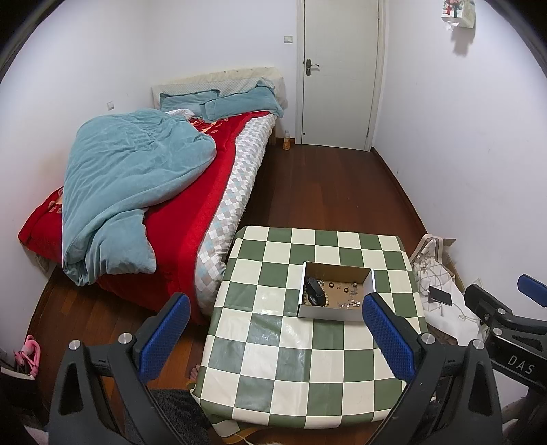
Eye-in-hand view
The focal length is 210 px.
Is the bed at [144, 192] in excess of 2 meters from the lens? Reply YES or NO. -> NO
Range to the shallow cardboard box at [333, 314]? Report lengths in m. No need to be exact. -> I'd say 0.43 meters.
What distance separates the green-and-white chequered table at [260, 346] from the camera? Report lengths in m. No need to be exact. -> Around 0.42 meters.
Identify the one closer to the camera: the surface at [363, 154] or the closed door at [338, 72]. -> It's the closed door at [338, 72].
Can you tell how far the surface at [309, 143] is from the camera? Report lengths in m. No need to be exact. -> I'd say 2.28 meters.
So how far away from us is the surface at [279, 322] in this picture? Report lengths in m. No need to be exact. -> It's roughly 0.46 meters from the lens.
How far is the surface at [389, 71] from where the picture was taken? Report lengths in m. No need to be exact. -> Looks like 1.40 meters.
Please report the distance between the lens and the surface at [278, 268]. Report lengths in m. No need to be exact. -> 0.57 meters, roughly.
